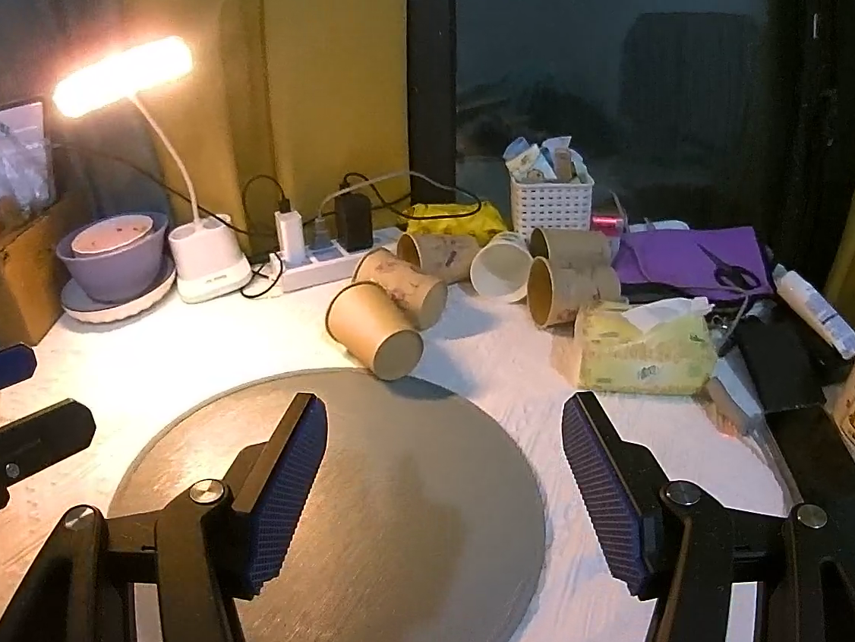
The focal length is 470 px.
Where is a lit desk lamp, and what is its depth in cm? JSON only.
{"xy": [208, 257], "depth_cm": 55.6}
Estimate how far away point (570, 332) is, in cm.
46.4
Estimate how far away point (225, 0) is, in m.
0.431
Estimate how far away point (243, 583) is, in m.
0.060
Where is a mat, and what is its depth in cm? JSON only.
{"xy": [375, 502], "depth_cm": 28.6}
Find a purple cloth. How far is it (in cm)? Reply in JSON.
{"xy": [694, 250], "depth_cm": 53.5}
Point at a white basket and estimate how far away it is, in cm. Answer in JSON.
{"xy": [551, 208], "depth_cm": 55.4}
